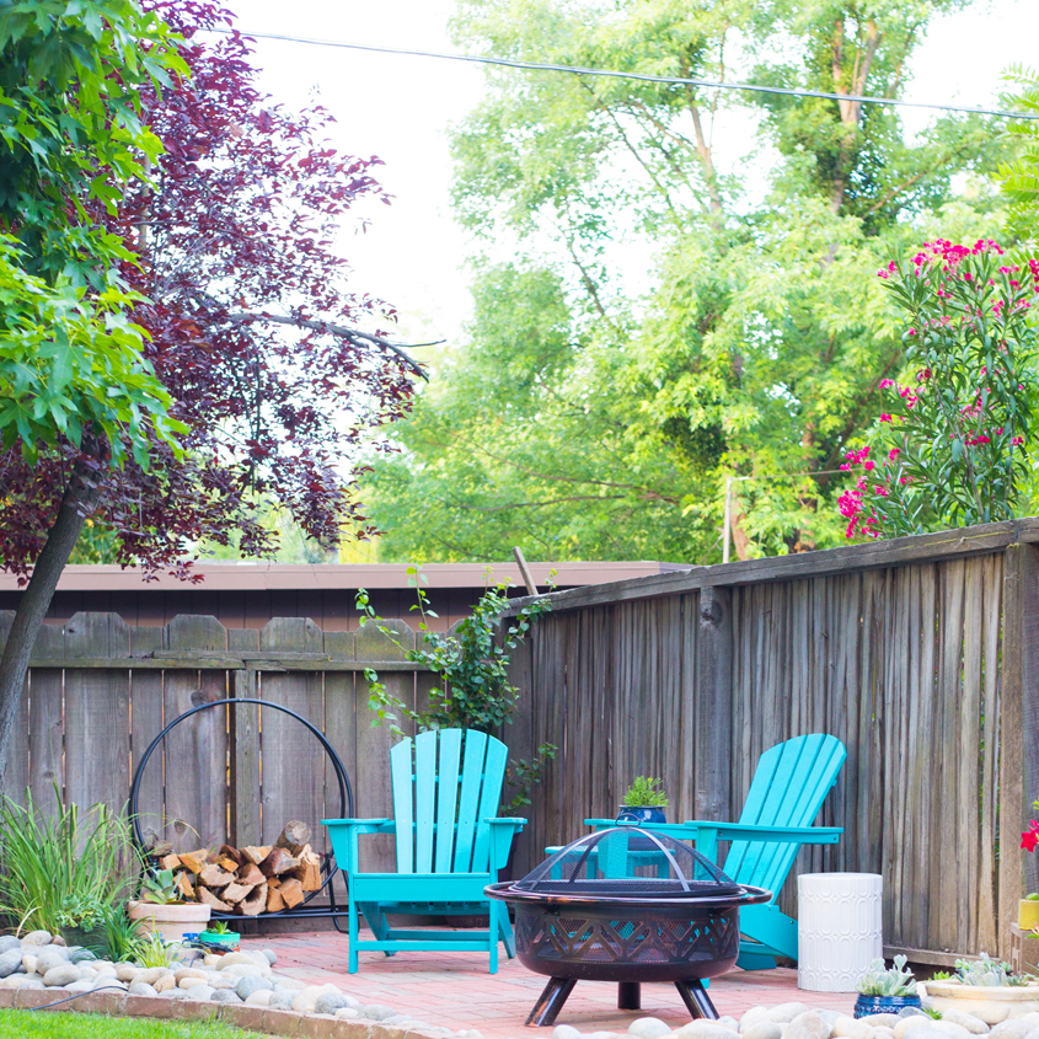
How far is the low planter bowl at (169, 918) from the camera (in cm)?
593.4
